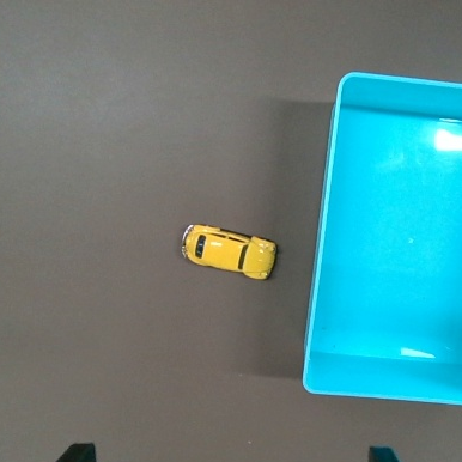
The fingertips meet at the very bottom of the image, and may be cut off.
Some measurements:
The off-center distance of the yellow beetle car from the gripper centerline is 5 cm left.
The axial distance from the jaws to the yellow beetle car is 38 cm.
